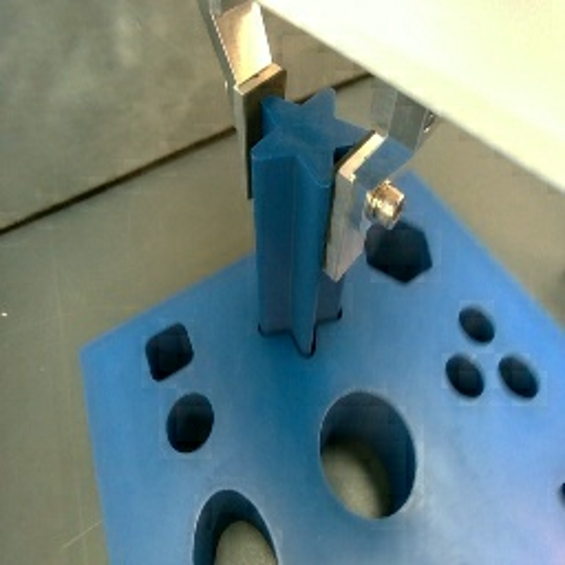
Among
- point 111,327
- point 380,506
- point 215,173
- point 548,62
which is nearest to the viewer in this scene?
point 548,62

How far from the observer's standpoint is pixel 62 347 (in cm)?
24.1

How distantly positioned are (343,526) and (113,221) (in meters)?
0.261

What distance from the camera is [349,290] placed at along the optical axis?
196 millimetres

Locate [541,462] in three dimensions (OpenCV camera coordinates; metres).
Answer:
(0.115, 0.057, 0.148)

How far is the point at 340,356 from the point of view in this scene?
6.92 inches

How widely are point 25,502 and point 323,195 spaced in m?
0.209

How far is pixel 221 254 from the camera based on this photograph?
0.278 metres

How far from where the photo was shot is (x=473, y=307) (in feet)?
0.617

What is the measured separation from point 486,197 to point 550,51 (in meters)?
0.278

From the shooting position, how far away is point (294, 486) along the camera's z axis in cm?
14.7

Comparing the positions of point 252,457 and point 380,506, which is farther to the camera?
point 380,506

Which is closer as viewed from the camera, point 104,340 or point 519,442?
point 519,442

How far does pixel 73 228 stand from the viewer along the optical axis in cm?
29.9

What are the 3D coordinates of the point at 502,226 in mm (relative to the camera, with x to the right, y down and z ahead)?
(187, -37, 283)

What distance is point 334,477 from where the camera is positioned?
191 millimetres

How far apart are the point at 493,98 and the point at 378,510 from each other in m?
0.167

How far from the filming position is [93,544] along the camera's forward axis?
182mm

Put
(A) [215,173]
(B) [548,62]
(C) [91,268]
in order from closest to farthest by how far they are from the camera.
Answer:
(B) [548,62]
(C) [91,268]
(A) [215,173]

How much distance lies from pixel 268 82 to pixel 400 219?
0.122 meters

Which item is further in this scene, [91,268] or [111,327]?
[91,268]

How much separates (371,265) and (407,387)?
3.58 inches

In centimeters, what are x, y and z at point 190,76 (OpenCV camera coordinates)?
(-8.3, -15.3, 33.6)
